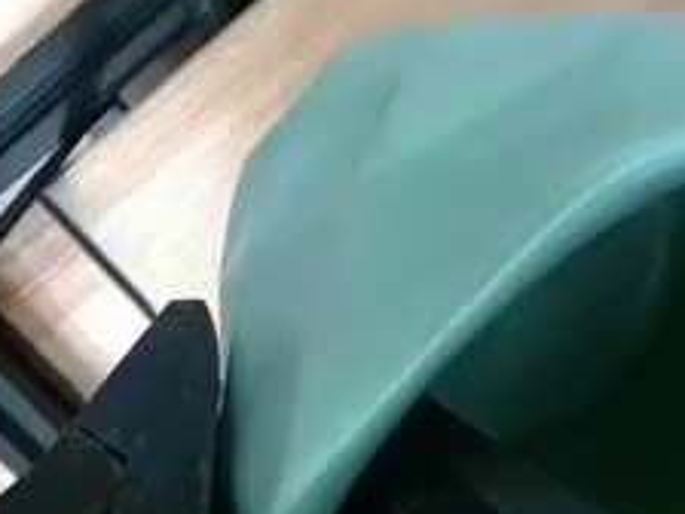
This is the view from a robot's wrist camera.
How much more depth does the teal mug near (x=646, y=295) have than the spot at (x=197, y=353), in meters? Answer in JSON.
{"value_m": 0.067}

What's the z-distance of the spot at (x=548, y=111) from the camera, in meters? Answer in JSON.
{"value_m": 0.094}

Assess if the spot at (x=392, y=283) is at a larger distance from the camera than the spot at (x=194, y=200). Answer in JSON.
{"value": false}

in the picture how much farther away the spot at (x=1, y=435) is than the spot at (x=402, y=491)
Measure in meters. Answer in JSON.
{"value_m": 0.171}

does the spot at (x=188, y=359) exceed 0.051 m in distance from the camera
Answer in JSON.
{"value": true}

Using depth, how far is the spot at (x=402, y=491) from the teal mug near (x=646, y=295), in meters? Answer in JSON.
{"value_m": 0.097}

